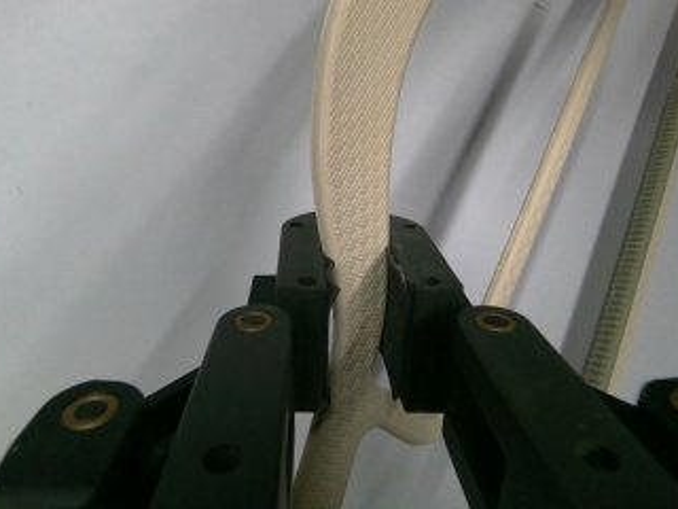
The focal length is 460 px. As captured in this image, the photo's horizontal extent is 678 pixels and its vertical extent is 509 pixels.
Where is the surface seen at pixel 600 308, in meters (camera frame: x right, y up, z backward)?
(0.083, -0.017, -0.149)

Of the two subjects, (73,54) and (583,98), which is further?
(583,98)

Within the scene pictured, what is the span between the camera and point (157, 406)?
6.4cm

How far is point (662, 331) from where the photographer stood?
15.0cm

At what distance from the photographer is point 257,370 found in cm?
6.1

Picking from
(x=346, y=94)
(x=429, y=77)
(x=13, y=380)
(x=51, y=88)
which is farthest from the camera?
(x=429, y=77)

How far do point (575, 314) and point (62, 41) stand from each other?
0.18 meters

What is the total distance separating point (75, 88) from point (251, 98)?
0.179ft

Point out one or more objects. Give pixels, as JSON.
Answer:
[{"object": "cream hanger", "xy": [363, 160]}]

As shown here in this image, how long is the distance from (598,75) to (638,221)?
0.189 feet

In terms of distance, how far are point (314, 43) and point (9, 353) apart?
5.22 inches

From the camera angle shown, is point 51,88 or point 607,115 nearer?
point 51,88

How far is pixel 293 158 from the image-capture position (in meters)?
0.14

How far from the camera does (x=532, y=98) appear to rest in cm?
16.6

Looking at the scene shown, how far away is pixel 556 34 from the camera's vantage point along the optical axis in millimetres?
175

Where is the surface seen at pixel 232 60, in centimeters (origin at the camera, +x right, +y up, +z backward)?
(-3.6, 6.4, -15.1)

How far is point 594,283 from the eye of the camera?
5.94 inches

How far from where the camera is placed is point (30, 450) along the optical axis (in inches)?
1.95
